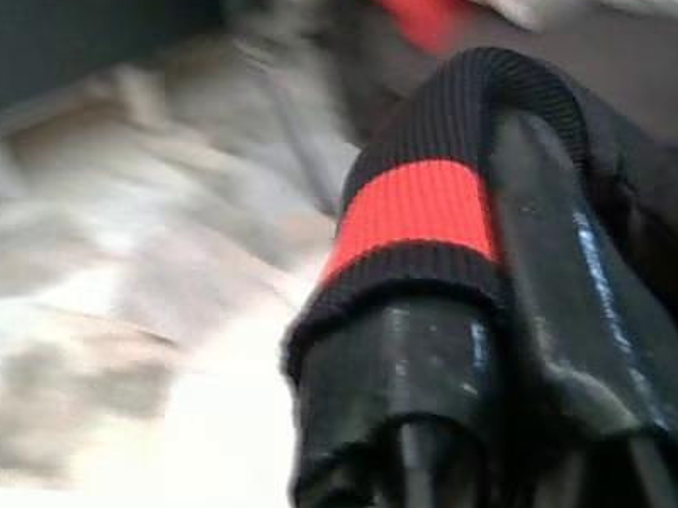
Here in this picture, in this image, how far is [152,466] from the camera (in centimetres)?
109.7

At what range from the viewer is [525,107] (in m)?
0.090

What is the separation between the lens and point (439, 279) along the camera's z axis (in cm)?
5.8

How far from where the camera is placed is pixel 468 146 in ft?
0.236

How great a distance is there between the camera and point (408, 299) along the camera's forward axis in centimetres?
5.9

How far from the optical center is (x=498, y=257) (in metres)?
0.061
